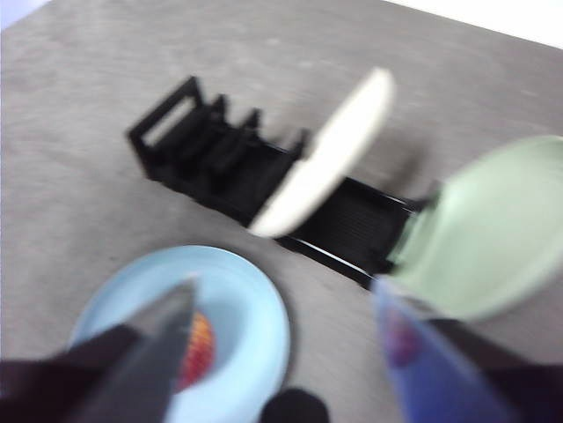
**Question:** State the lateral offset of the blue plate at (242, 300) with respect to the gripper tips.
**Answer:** I'd say 4.7 cm left.

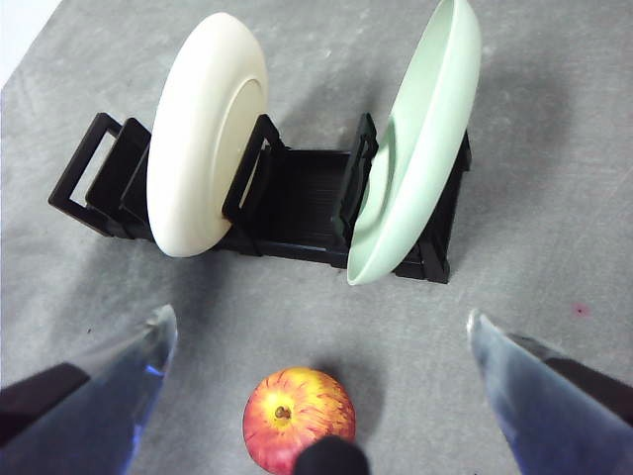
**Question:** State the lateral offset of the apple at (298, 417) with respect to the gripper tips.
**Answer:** I'd say 1.6 cm left.

